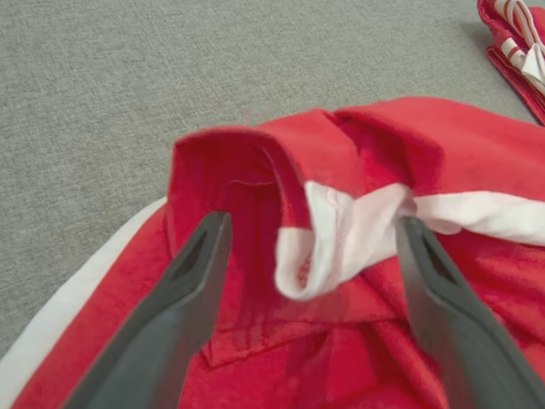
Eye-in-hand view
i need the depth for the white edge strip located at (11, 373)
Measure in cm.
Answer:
11.8 cm.
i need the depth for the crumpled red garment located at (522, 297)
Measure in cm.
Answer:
13.3 cm.
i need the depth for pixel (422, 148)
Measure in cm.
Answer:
12.3 cm.
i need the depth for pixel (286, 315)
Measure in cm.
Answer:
14.3 cm.
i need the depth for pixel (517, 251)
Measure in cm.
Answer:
13.6 cm.
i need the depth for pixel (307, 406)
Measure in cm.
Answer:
13.2 cm.
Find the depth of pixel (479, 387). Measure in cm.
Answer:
6.1 cm.
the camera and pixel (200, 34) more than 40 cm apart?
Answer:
Nope.
